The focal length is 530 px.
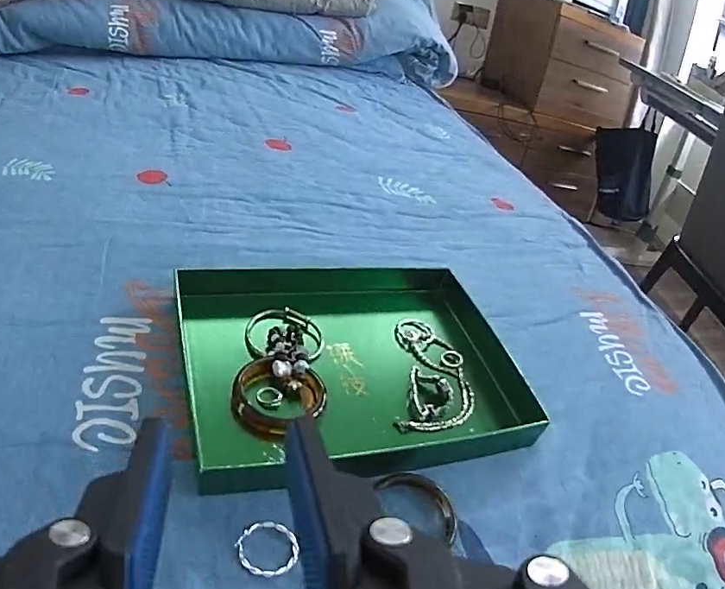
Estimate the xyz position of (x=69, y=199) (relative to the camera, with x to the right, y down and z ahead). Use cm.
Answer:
(-36.0, -12.2, 58.0)

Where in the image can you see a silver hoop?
(280, 325)

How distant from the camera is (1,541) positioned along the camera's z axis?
0.850 feet

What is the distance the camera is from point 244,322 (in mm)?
483

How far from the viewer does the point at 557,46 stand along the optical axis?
65.12 inches

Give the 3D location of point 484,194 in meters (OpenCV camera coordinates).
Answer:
(0.217, -0.169, 0.898)

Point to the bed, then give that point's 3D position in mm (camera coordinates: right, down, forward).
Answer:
[65,195], at (-368, -127, 581)

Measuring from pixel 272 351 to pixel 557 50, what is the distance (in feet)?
5.624

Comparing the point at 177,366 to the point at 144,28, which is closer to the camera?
the point at 177,366

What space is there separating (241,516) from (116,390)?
145 millimetres

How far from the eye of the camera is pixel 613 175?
1.789 m

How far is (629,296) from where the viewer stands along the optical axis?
2.454ft

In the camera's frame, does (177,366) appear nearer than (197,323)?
Yes

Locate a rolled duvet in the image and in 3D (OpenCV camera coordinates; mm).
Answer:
(168, 22), at (-442, -675, 1117)

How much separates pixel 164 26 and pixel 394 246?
2.936 feet

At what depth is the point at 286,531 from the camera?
334 mm

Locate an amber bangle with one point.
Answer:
(280,398)

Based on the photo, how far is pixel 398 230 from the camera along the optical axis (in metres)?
0.713

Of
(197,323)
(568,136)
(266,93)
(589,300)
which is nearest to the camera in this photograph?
(197,323)

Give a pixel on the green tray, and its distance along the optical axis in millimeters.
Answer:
[349, 281], 549 millimeters

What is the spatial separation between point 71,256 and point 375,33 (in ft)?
3.700

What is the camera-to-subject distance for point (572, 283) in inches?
28.42

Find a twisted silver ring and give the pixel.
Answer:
[267,549]
